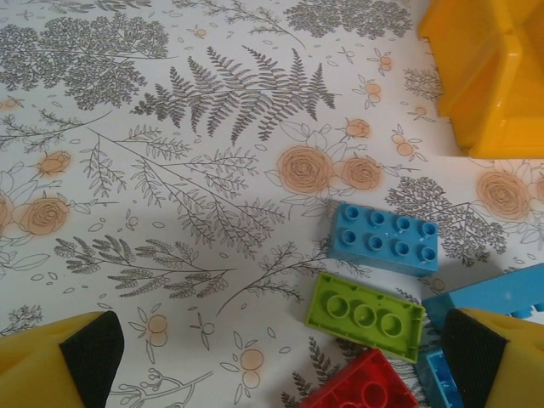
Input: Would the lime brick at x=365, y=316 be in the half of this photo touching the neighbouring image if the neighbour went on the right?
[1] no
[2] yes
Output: 2
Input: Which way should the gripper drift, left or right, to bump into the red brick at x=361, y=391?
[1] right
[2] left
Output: 1
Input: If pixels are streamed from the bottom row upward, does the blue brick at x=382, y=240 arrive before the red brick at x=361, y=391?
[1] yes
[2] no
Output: 2
